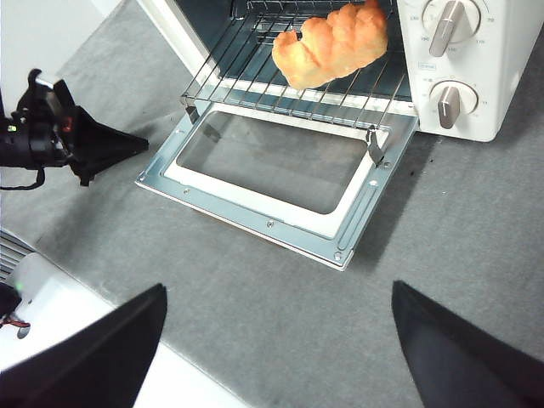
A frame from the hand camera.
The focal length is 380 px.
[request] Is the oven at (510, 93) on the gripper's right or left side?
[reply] right
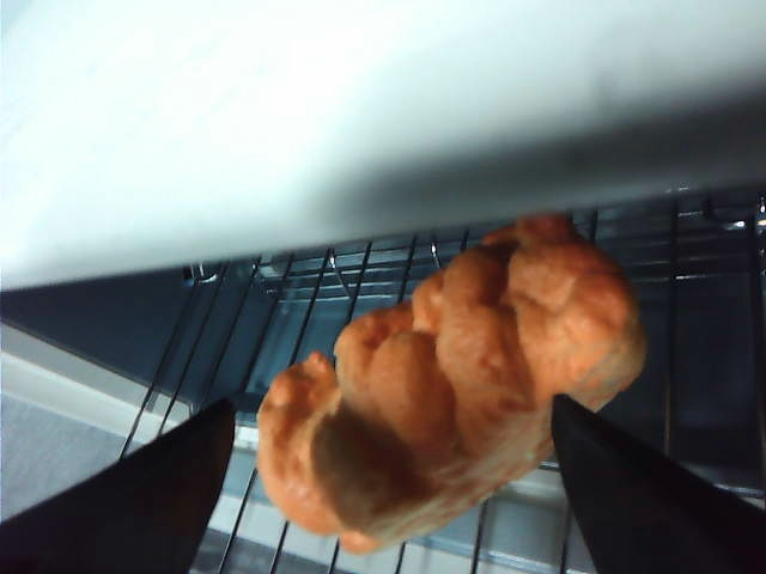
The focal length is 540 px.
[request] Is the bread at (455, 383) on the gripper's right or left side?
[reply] right
